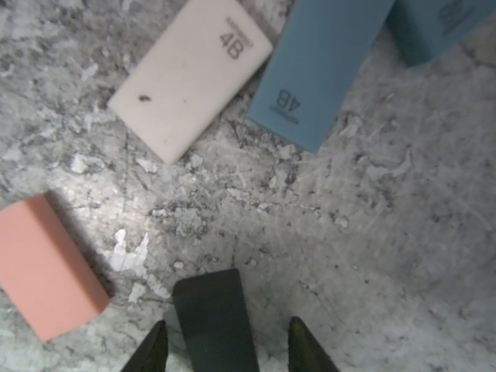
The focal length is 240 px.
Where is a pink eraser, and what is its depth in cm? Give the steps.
Location: (35, 263)
Edge pixels: (0, 211), (76, 327)
Size in the image = sqrt((76 - 0)^2 + (327 - 211)^2) = 139 px
Real size ≈ 4.4 cm
Distance = focal length * real size / size in the image = 240 * 4.4 / 139 = 7.6 cm
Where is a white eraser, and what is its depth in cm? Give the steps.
Location: (192, 71)
Edge pixels: (135, 133), (245, 9)
Size in the image = sqrt((245 - 135)^2 + (133 - 9)^2) = 166 px
Real size ≈ 4.5 cm
Distance = focal length * real size / size in the image = 240 * 4.5 / 166 = 6.5 cm
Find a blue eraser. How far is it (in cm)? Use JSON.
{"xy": [314, 71], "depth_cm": 7.1}
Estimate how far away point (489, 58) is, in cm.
7.9
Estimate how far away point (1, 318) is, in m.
0.094
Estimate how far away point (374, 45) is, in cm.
7.8
